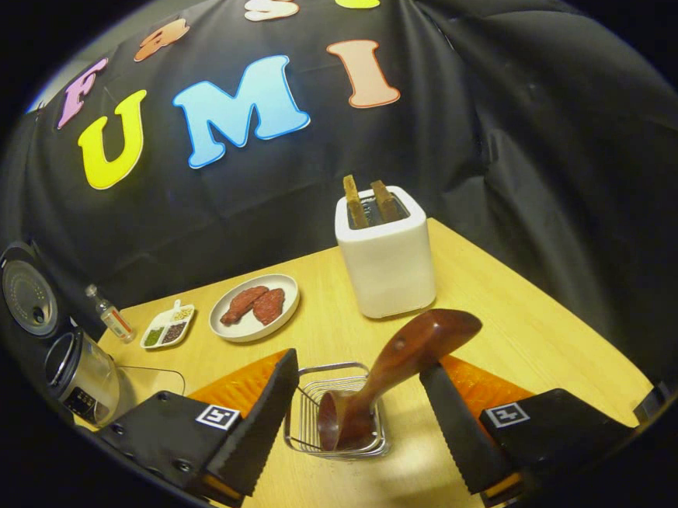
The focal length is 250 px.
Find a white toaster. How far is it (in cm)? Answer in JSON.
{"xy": [387, 256], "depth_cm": 30.2}
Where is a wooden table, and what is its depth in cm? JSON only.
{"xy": [542, 329], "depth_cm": 24.3}
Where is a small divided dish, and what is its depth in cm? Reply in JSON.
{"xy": [168, 326], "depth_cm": 43.8}
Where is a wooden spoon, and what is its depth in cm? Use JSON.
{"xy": [395, 369], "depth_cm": 10.7}
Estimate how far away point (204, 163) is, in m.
0.57
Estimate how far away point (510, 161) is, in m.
0.64
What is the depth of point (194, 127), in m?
0.52
